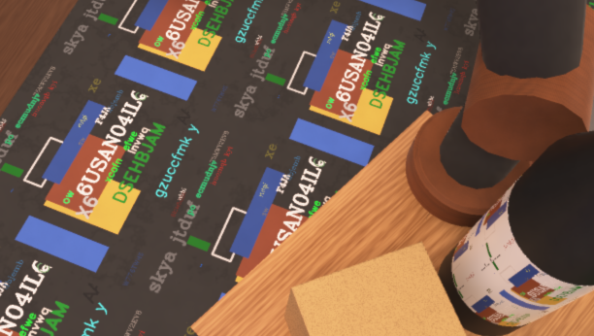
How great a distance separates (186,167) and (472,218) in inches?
9.18

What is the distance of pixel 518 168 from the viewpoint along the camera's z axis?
1.692 feet

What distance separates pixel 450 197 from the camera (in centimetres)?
50.1

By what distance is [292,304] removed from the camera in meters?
0.426

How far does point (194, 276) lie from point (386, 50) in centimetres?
27.1

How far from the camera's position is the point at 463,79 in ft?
1.943

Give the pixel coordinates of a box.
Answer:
[380,333]

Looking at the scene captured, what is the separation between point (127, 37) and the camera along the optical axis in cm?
58.5

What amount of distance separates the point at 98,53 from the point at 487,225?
0.368 metres

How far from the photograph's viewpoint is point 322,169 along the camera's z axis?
1.784ft

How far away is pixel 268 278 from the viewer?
0.499 m

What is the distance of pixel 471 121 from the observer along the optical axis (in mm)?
406

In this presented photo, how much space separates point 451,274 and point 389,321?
87 millimetres

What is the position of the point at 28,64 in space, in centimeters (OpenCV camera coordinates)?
(-59.3, -22.9, 142.4)

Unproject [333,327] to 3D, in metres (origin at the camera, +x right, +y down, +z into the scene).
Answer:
(0.022, 0.099, 0.401)
